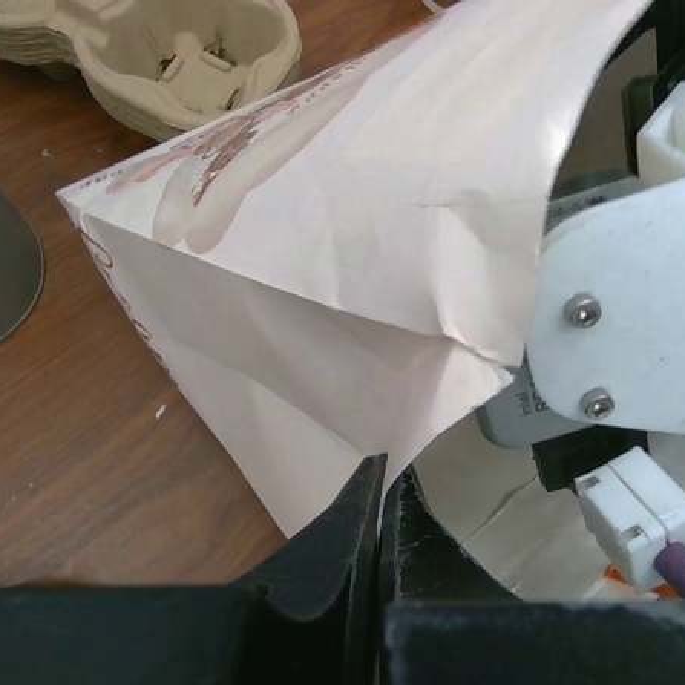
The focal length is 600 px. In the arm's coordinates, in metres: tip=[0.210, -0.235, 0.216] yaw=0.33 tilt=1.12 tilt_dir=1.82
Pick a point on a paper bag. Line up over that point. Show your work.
Paper bag: at (406, 264)
Going straight down, the gripper lands at: (342, 508)
Offset right in the picture ≈ -0.005 m (measured parallel to the ground, though from here the point appears right of the landing spot)
Offset up in the picture ≈ 0.029 m
Picture right, in the arm's axes = (cos(yaw), sin(yaw)) = (cos(0.33), sin(0.33)) = (0.946, 0.324)
Picture up, in the arm's axes = (-sin(yaw), cos(yaw)) = (-0.324, 0.946)
Move = offset right × picture right + offset up × picture up = -0.005 × (0.946, 0.324) + 0.029 × (-0.324, 0.946) = (-0.014, 0.026) m
New position = tip + move = (0.210, -0.235) + (-0.014, 0.026) = (0.196, -0.209) m
Distance to move = √((-0.014)² + 0.026²) = 0.030 m
Already lined up (within 0.02 m)? 0.030 ≥ 0.02, so no
